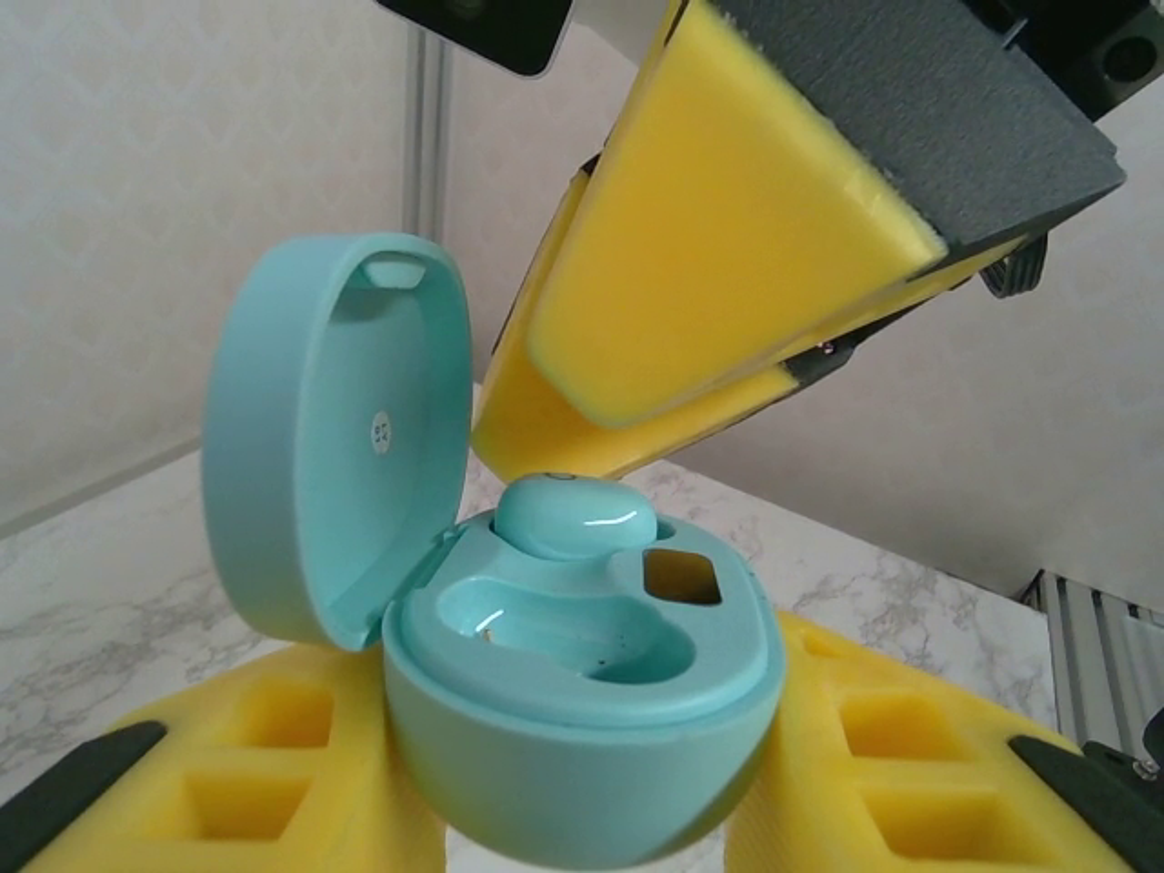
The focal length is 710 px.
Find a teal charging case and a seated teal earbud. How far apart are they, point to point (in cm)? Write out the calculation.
Teal charging case: pixel (584, 692), depth ~ 5.5 cm
Seated teal earbud: pixel (555, 517), depth ~ 8.5 cm
Difference across the image ~ 1.1 cm
Depth difference = 8.5 - 5.5 = 3.0 cm
Distance = sqrt(difference across the image**2 + depth difference**2) = sqrt(1.1**2 + 3.0**2) = 3.2 cm
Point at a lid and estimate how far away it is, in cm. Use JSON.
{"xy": [341, 377], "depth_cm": 7.4}
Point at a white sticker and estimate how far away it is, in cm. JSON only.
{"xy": [382, 428], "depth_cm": 8.7}
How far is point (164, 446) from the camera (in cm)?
63.8
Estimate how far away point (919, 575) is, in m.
0.630
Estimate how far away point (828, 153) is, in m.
0.065
